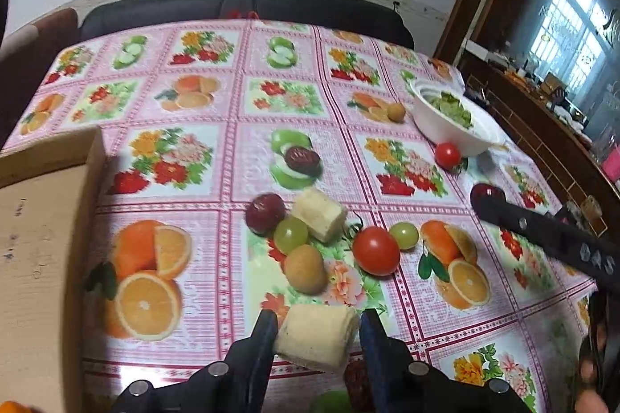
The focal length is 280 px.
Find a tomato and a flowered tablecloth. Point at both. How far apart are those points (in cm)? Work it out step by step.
Tomato: at (376, 250), depth ≈ 17.5 cm
Flowered tablecloth: at (197, 102), depth ≈ 26.6 cm
Gap across the image ≈ 24.6 cm
Depth gap = 26.6 - 17.5 = 9.1 cm
Straight-line distance = √(gap across the image² + depth gap²) = √(24.6² + 9.1²) = 26.2 cm
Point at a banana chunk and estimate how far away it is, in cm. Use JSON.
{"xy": [316, 341], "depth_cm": 10.2}
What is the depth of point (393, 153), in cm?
29.0
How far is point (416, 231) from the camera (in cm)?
20.5
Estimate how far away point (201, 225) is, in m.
0.185
